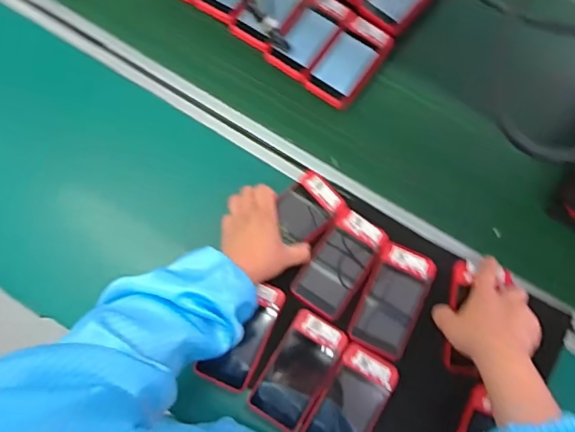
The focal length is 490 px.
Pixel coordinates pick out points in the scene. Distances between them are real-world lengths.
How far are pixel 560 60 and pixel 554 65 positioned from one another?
10mm

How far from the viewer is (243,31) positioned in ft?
2.12

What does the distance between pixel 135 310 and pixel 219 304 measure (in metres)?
0.07

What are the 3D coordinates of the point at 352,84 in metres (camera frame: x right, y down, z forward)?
(0.083, -0.167, 0.622)

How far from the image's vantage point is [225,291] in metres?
0.42

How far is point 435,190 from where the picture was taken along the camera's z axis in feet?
2.13

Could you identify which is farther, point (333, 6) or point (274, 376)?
point (274, 376)

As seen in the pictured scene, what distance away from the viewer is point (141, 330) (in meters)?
0.37

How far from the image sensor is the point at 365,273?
1.828 feet

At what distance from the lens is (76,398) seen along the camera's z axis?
282 mm

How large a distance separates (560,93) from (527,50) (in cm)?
8.5

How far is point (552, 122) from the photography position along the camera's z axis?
74.1cm

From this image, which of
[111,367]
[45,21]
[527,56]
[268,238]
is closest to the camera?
[111,367]

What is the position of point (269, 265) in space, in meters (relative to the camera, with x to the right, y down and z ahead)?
(-0.019, 0.053, 0.526)

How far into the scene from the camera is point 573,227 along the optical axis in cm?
60.5

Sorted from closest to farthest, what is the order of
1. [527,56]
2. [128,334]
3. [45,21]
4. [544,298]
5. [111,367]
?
[111,367], [128,334], [544,298], [45,21], [527,56]

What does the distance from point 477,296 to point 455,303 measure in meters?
0.03

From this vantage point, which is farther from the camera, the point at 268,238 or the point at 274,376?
the point at 274,376

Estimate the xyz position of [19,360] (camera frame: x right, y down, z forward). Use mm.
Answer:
(-168, 91, 302)

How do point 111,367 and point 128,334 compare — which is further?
point 128,334

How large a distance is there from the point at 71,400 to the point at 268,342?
0.924 ft

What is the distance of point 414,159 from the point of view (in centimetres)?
66.4

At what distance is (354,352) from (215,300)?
193mm
